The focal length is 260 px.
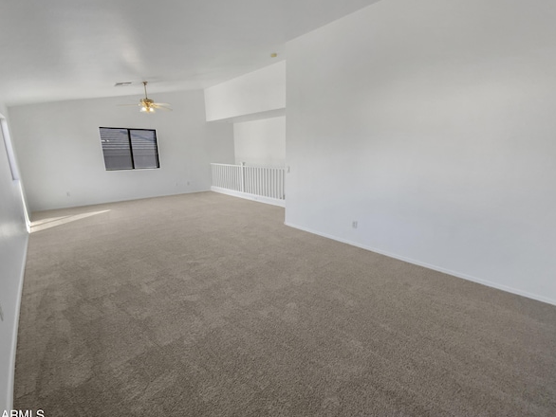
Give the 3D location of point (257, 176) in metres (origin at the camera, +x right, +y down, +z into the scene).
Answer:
(-0.58, -0.89, 7.37)

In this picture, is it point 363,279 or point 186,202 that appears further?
point 186,202

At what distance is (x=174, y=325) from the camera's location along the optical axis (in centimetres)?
225

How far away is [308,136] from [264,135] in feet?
13.0

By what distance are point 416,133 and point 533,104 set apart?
997 millimetres

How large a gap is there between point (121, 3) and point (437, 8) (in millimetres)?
3115

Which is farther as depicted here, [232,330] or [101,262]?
[101,262]

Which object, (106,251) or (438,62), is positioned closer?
(438,62)

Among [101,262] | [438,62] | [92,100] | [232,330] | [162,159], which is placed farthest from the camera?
[162,159]

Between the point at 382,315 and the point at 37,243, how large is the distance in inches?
205

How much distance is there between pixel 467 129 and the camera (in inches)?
111

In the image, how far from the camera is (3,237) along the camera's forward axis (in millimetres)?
2418

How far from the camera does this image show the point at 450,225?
307 centimetres

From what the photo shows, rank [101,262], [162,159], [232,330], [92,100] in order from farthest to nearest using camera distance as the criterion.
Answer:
1. [162,159]
2. [92,100]
3. [101,262]
4. [232,330]

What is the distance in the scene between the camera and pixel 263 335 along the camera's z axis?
7.00ft

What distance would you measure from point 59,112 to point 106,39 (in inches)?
189

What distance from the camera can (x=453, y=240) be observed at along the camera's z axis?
10.1 feet

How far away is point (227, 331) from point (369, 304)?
1.35 m

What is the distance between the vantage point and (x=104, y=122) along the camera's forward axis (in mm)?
6934

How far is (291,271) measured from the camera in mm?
3216

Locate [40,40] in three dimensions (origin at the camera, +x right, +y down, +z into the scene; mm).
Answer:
(-2440, -1727, 2647)

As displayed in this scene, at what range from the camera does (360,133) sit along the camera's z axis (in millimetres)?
3723

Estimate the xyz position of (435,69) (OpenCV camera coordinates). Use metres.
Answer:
(1.71, -1.52, 2.94)
